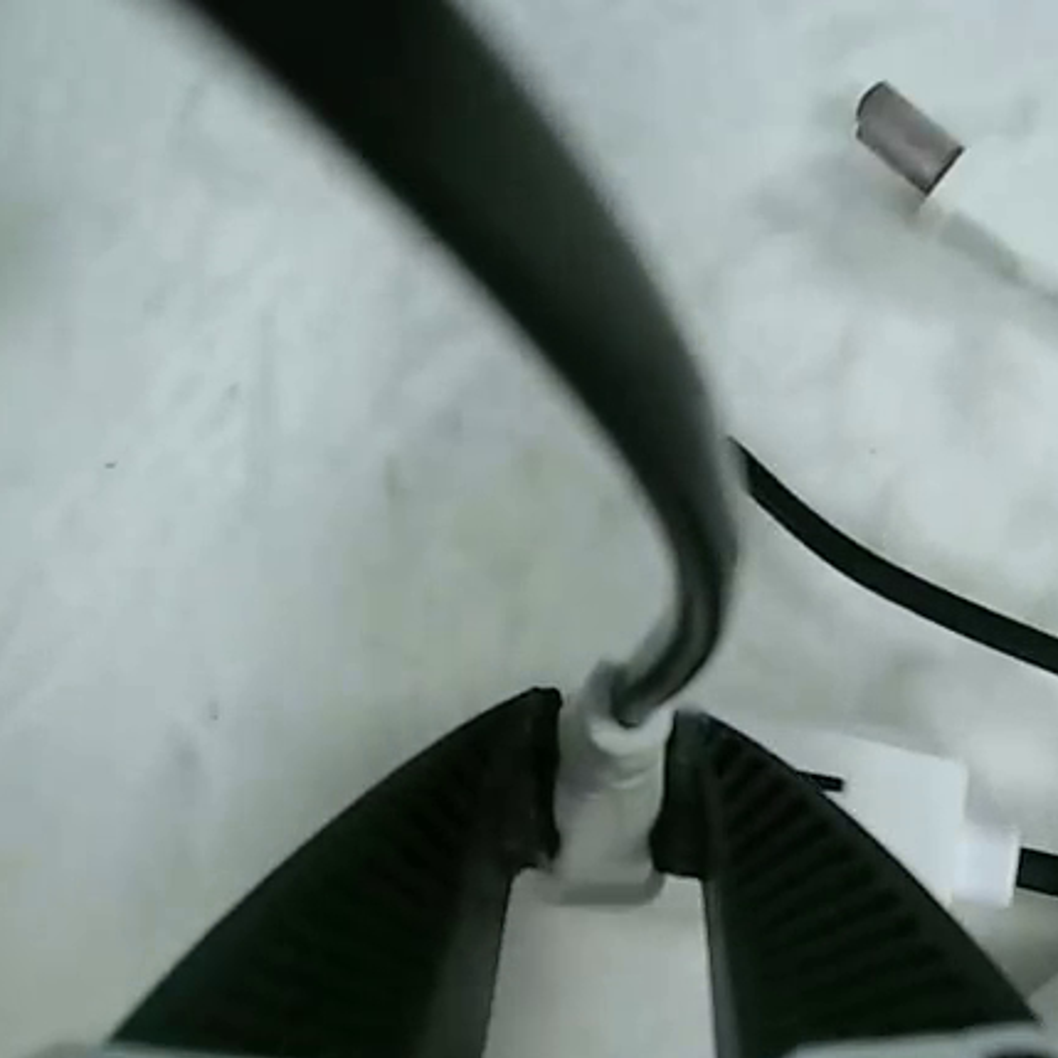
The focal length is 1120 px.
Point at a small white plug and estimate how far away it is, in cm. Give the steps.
Position in the image: (605, 827)
Edge pixels: (556, 781), (665, 788)
Span in the image = sqrt((665 - 556)^2 + (788 - 781)^2) = 109 px
Physical span: about 1.2 cm
Depth = focal length * physical span / span in the image = 1120 * 1.2 / 109 = 12.3 cm
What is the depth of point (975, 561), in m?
0.165
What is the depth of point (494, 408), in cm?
18.9
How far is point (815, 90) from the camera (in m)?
0.190
